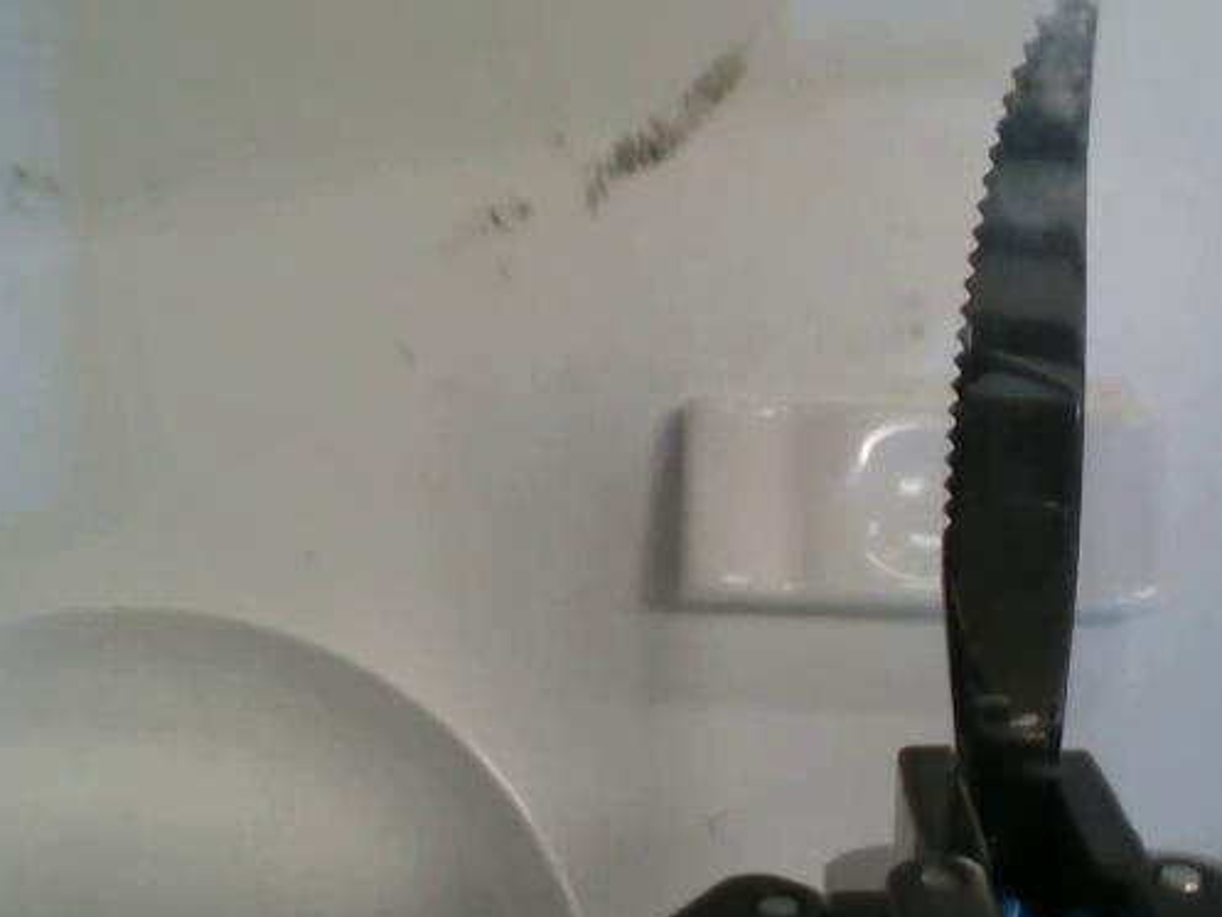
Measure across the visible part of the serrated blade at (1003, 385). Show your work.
True size: about 1.5 cm
Endpoints: (956, 383), (1086, 389)
Size in pixels = sqrt((1086 - 956)^2 + (389 - 383)^2) = 130 px
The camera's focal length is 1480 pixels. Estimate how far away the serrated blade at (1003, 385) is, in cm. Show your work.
Distance = focal length * true size / size in pixels = 1480 * 1.5 / 130 = 17.1 cm
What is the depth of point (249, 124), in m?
0.320
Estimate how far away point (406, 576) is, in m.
0.325
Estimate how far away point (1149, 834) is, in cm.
34.3
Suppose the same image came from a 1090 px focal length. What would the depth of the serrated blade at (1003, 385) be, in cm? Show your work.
Distance = focal length * true size / size in pixels = 1090 * 1.5 / 130 = 12.6 cm
